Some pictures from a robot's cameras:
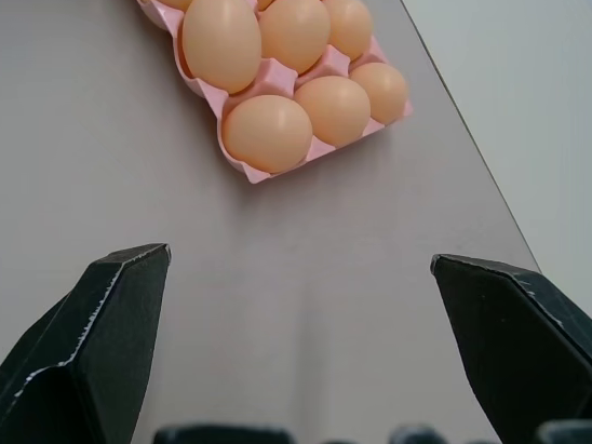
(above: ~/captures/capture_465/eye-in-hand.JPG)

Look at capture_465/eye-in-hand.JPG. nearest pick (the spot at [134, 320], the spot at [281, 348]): The spot at [134, 320].
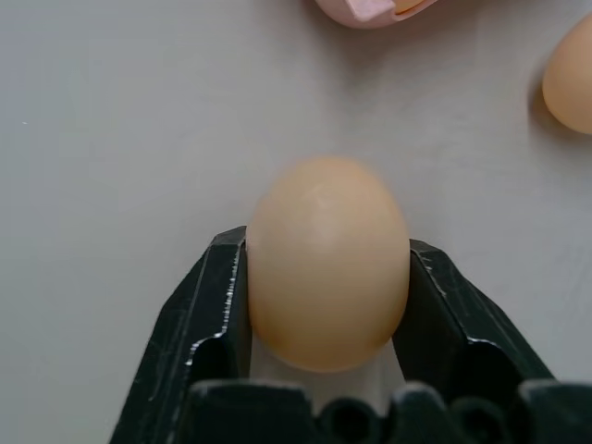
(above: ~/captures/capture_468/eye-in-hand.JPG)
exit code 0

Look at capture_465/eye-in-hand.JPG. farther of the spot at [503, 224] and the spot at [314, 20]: The spot at [503, 224].
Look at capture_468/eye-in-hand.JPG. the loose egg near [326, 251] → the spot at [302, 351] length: 2.1 cm.
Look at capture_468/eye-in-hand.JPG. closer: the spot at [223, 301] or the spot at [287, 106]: The spot at [223, 301].
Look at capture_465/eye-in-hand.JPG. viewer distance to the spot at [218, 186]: 22.0 cm.
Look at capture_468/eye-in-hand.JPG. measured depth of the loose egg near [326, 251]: 7.0 cm.
